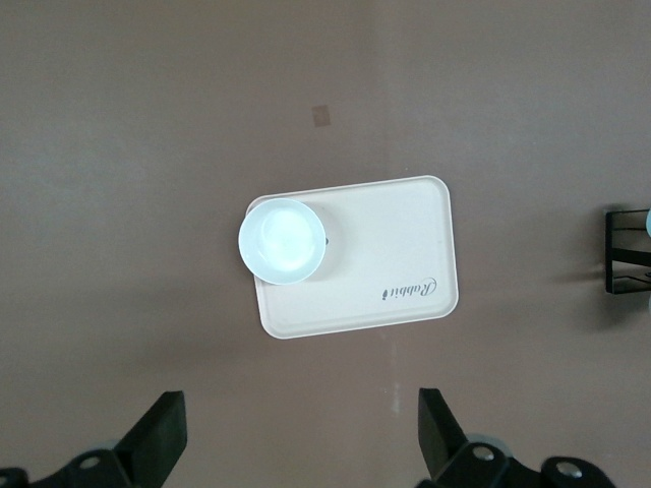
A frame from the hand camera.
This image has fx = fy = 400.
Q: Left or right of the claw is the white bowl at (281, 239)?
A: left
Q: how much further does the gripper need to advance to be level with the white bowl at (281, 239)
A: ~16.4 inches
